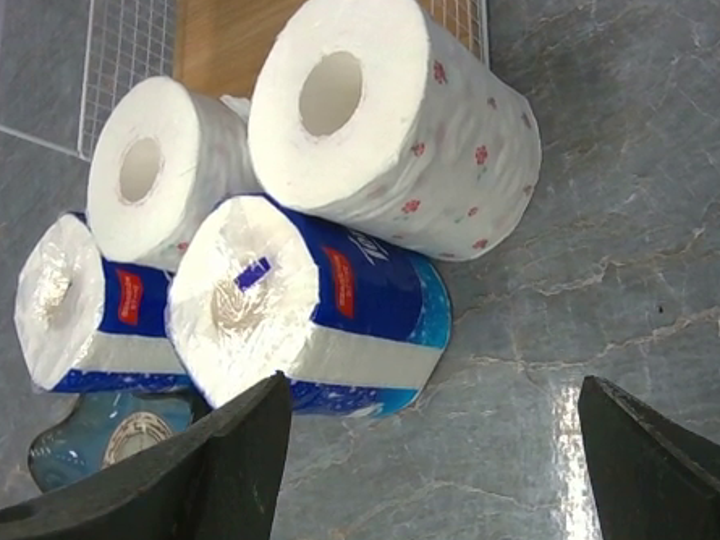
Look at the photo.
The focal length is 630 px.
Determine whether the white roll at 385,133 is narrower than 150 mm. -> yes
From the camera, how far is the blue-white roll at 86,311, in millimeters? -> The blue-white roll at 86,311 appears at a camera distance of 370 mm.
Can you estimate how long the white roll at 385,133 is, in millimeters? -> The actual length of the white roll at 385,133 is close to 150 mm.
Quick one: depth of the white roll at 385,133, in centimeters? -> The depth of the white roll at 385,133 is 26.2 cm.
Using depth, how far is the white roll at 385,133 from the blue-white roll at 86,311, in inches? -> From the white roll at 385,133 to the blue-white roll at 86,311 it is 9.0 in.
